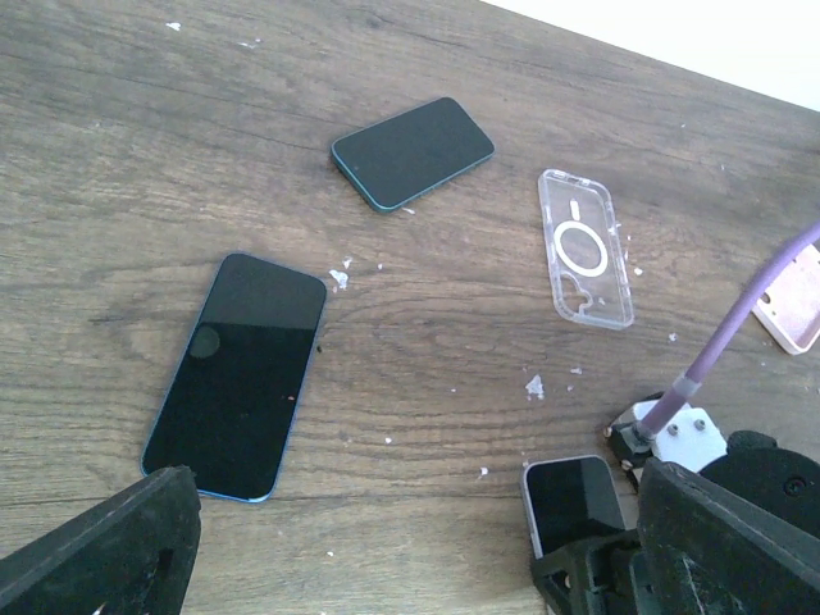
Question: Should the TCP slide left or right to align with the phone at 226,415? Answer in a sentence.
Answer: With the gripper as reference, the phone at 226,415 sits to the left.

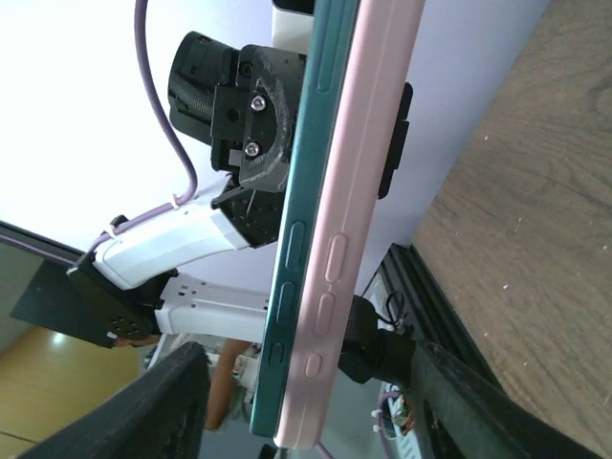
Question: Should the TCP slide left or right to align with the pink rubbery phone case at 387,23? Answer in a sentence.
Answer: With the gripper as reference, the pink rubbery phone case sits to the right.

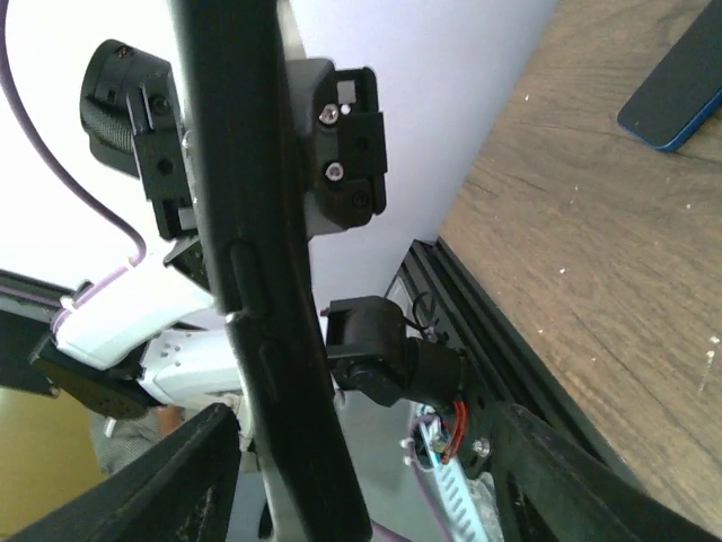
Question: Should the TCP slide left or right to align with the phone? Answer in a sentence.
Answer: With the gripper as reference, the phone sits to the right.

